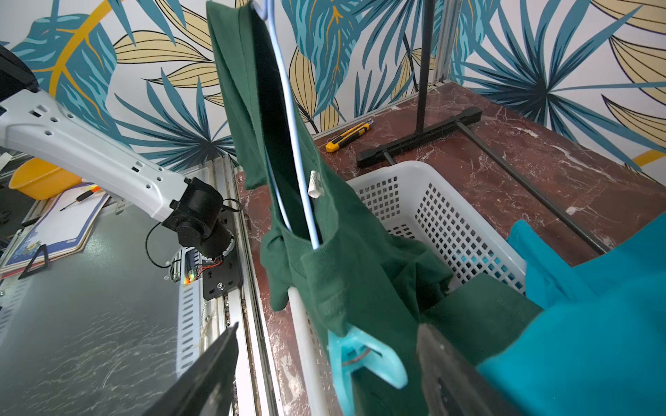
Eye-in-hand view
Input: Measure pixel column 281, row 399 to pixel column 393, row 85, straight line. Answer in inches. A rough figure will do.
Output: 32 inches
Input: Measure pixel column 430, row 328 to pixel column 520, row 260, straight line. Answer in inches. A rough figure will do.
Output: 10 inches
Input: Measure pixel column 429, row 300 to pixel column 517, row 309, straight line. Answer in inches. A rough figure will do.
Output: 3 inches
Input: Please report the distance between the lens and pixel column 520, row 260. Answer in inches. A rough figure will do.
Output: 11 inches
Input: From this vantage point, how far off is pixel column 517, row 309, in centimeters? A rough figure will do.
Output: 24 centimeters
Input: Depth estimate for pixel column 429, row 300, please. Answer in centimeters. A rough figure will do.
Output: 29 centimeters
